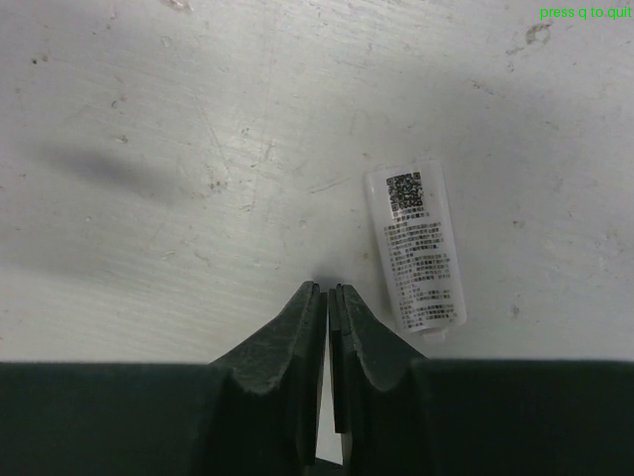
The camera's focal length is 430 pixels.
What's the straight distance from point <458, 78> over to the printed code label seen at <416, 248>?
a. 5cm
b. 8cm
a
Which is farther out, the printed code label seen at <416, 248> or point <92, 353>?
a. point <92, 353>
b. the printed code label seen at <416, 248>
a
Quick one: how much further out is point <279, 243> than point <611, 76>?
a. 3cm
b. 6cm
a
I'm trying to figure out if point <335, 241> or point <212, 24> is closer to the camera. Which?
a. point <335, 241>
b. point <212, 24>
b
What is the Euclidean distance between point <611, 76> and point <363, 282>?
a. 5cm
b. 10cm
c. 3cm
b
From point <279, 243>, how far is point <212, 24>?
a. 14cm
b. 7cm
b
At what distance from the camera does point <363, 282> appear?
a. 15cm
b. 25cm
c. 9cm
a
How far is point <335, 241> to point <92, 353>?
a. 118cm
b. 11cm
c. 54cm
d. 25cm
b
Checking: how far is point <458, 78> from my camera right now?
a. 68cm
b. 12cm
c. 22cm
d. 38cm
b
